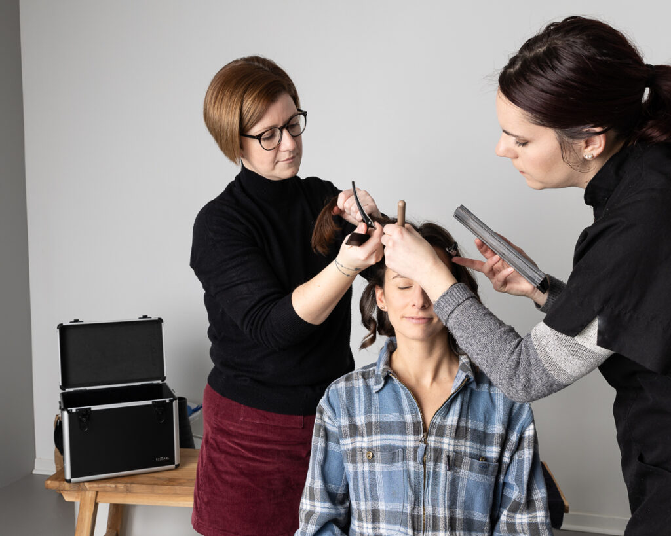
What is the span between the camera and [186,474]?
2537 millimetres

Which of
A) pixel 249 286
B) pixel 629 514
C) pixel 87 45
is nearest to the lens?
pixel 249 286

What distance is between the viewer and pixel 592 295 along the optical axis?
41.1 inches

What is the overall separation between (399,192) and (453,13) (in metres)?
0.79

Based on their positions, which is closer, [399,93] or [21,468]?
[399,93]

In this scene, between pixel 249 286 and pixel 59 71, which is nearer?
pixel 249 286

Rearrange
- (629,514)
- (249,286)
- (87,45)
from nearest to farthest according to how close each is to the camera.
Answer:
(249,286) → (629,514) → (87,45)

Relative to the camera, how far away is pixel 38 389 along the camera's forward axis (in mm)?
3680

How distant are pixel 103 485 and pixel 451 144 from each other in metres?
1.95

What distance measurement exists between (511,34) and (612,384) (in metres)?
1.97

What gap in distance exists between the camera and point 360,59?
2980mm

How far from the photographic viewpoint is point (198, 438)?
3.39m

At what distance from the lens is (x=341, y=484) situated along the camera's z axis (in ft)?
5.23

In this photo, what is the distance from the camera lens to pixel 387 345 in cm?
169

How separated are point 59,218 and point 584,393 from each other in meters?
2.75

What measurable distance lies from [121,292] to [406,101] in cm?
176

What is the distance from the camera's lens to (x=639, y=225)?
3.31ft

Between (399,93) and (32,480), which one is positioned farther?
(32,480)

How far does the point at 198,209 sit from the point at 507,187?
148 cm

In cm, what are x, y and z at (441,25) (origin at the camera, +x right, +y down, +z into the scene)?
(45, -104, 285)

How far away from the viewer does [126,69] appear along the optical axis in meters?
3.34

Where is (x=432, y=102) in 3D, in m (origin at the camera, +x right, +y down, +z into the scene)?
(0.42, -0.72, 2.89)

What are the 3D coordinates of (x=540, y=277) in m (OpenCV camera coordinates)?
(0.40, 0.02, 1.30)
